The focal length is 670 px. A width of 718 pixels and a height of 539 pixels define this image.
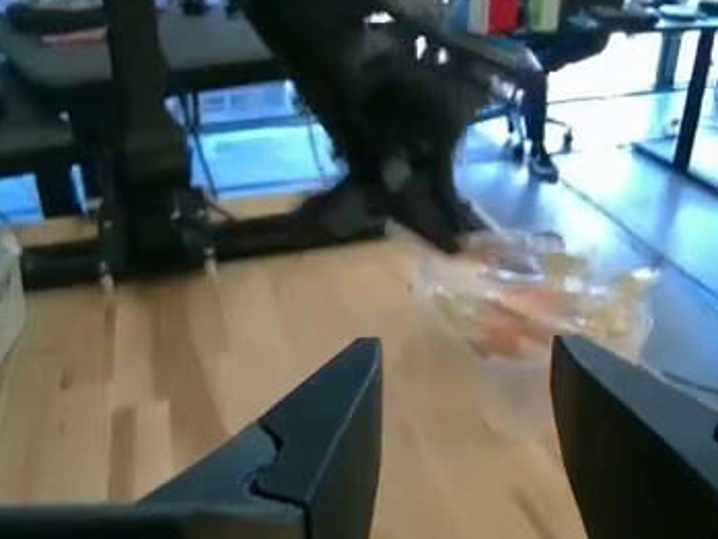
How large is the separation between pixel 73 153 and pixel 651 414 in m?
1.00

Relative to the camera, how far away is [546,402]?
533mm

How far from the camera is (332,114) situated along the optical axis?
1.262 ft

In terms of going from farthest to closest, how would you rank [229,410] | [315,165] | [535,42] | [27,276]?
[315,165] > [535,42] > [27,276] > [229,410]

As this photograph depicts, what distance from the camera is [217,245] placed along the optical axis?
2.507 feet

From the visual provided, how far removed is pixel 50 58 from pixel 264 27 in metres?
0.76

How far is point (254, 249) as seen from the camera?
0.77 m

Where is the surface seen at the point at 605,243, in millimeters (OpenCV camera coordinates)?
(986, -103, 2578)

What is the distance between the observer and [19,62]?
1.01 metres

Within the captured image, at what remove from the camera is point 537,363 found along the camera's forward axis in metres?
0.54

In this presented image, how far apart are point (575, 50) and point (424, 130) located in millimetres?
2418

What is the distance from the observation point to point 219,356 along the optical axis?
613 mm

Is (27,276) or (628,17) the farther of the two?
(628,17)

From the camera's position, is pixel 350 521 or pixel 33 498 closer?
pixel 350 521

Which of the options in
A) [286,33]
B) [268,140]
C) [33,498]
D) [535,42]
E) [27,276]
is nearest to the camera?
[286,33]

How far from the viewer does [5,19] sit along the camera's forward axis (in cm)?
123.3

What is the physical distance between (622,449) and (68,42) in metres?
1.19

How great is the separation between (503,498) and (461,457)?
0.05 m

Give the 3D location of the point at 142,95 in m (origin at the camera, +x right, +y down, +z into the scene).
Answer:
(-0.205, -0.167, 0.650)

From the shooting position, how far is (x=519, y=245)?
0.67 m

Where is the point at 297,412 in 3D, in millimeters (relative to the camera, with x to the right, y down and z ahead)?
(-7, 16, 77)

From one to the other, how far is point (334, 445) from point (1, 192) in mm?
1034
